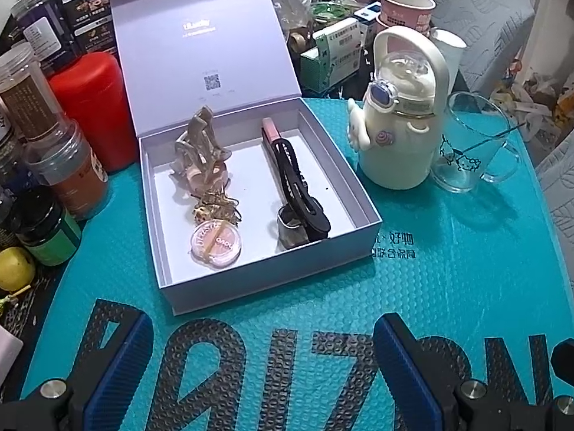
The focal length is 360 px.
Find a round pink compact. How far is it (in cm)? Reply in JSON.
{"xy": [216, 240], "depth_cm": 39.4}
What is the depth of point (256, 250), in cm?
39.4
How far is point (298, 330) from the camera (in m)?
0.34
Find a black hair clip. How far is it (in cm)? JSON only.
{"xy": [297, 192], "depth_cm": 35.9}
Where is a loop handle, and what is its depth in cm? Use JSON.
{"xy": [440, 70], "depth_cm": 28.8}
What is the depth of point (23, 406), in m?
0.07
